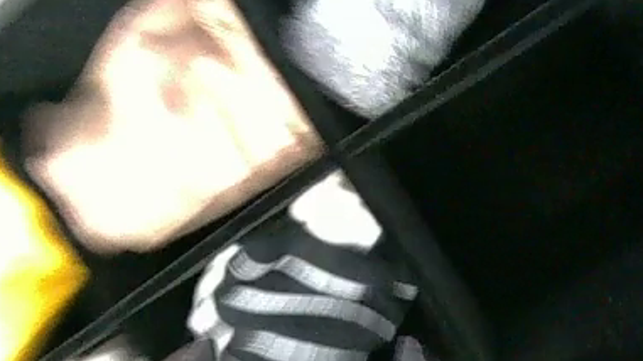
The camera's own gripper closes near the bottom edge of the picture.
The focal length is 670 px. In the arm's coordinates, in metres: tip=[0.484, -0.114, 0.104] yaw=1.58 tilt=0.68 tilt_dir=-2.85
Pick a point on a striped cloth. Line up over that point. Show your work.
Striped cloth: pixel (294, 304)
Spot straight below the gripper: (349, 304)
Offset right in the image: about -0.016 m
Offset up in the image: about 0.000 m
Image right, in the arm's axes = (cos(yaw), sin(yaw)) = (cos(1.58), sin(1.58)) = (-0.009, 1.000)
Image up, in the arm's axes = (-sin(yaw), cos(yaw)) = (-1.000, -0.009)
Move = offset right * image right + offset up * image up = -0.016 * (-0.009, 1.000) + 0.000 * (-1.000, -0.009) = (0.000, -0.016) m
Target = tip + move = (0.484, -0.114) + (0.000, -0.016) = (0.484, -0.130) m
Length of the move = sqrt(0.000^2 + (-0.016)^2) = 0.016 m
Lined up before the move (within 0.02 m)? 0.016 < 0.02, so yes
